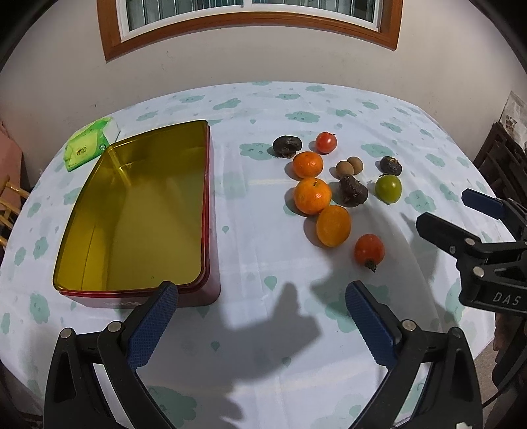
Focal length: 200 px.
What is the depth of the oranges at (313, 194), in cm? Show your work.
Real span ≈ 4.1 cm
Edges: (299, 210), (325, 181)
Apparent span = √((325 − 299)² + (210 − 181)²) = 39 px
Depth = focal length × real span / apparent span = 200 × 4.1 / 39 = 21.0 cm
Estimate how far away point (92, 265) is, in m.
0.177
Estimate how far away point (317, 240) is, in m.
0.200
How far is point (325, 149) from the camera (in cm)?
27.4
